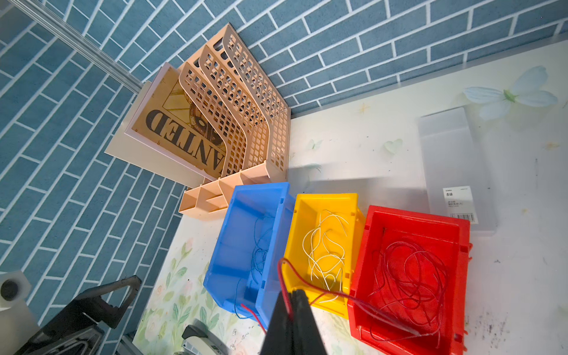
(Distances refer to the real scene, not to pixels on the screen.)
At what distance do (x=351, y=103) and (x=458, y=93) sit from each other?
22.1 cm

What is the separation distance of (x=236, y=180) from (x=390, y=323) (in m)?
0.427

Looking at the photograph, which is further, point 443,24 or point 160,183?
point 160,183

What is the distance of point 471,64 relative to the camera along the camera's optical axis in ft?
1.346

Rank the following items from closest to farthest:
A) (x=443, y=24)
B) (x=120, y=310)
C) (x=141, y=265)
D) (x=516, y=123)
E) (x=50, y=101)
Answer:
(x=120, y=310) < (x=516, y=123) < (x=443, y=24) < (x=50, y=101) < (x=141, y=265)

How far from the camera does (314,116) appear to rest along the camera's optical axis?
596mm

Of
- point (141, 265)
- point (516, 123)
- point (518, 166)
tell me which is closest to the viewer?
point (518, 166)

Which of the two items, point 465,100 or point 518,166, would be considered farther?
point 465,100

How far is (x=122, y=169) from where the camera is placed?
66.3 cm

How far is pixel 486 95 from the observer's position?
14.59 inches

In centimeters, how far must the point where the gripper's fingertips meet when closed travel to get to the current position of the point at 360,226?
26.7

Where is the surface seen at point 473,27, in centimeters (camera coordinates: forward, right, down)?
(36.6, 34.2, -26.8)

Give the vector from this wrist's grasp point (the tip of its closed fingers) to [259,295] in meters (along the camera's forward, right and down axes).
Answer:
(0.222, -0.044, 0.114)

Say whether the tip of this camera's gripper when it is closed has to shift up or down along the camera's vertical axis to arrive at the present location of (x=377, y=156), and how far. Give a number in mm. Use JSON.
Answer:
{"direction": "up", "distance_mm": 105}

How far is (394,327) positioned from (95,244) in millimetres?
797

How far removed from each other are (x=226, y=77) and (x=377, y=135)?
1.375ft

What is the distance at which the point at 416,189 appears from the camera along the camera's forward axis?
36.8 centimetres

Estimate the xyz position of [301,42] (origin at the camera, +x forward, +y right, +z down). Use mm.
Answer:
(476, 36, -316)

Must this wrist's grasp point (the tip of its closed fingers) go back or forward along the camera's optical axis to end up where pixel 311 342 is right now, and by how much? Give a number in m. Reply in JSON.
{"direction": "back", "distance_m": 0.031}

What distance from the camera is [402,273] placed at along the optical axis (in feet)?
1.058

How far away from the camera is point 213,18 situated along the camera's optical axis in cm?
46.8

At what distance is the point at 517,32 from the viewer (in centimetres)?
35.5

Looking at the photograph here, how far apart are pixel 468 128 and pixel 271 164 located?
384 millimetres

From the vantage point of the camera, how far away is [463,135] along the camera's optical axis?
340 mm

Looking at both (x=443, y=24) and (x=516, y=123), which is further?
(x=443, y=24)

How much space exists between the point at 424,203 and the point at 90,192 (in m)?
0.864

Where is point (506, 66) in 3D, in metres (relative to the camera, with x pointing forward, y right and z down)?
(0.369, 0.406, -0.205)
